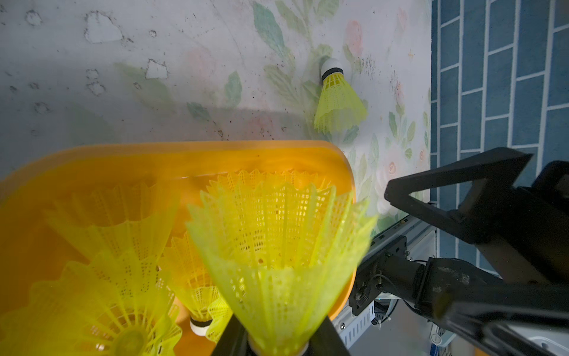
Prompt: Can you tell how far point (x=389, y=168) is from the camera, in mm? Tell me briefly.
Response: The distance between the lens and point (x=389, y=168) is 387 millimetres.

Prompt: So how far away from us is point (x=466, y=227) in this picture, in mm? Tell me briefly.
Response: The depth of point (x=466, y=227) is 139 millimetres.

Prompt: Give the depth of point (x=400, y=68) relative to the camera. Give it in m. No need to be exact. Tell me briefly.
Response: The distance from the camera to point (x=400, y=68) is 0.39 metres.

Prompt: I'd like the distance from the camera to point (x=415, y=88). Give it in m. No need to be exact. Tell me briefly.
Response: The depth of point (x=415, y=88) is 0.43 metres.

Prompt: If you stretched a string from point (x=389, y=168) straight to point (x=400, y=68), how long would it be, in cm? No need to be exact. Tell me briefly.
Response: Taking depth into account, point (x=389, y=168) and point (x=400, y=68) are 19 centimetres apart.

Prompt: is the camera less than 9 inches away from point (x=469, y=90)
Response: No

